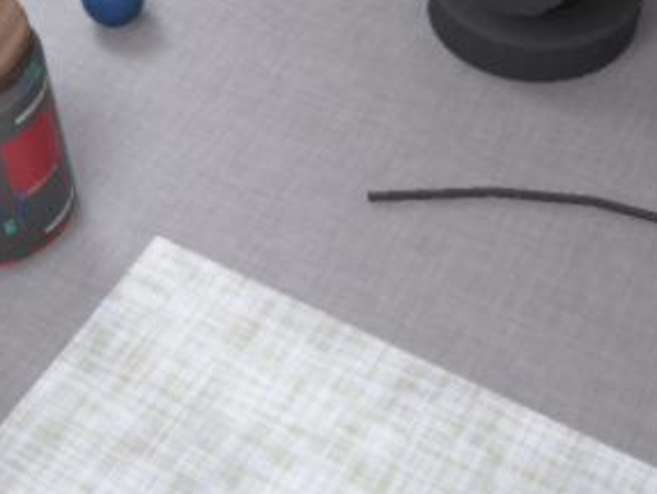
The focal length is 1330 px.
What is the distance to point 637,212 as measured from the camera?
72.8cm

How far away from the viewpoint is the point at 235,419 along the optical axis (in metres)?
0.657

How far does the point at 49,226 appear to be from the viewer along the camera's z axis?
709 mm

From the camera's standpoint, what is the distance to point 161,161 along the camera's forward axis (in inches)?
29.98

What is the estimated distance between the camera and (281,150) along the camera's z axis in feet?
2.513

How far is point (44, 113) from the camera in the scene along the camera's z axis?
26.09 inches
